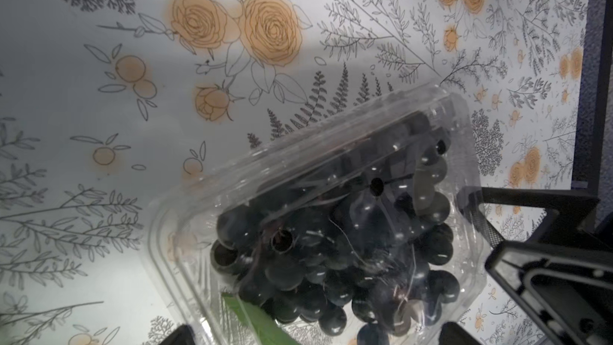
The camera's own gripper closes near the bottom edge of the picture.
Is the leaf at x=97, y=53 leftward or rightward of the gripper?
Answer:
Left
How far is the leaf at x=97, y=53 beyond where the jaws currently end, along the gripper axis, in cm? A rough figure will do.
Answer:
7 centimetres
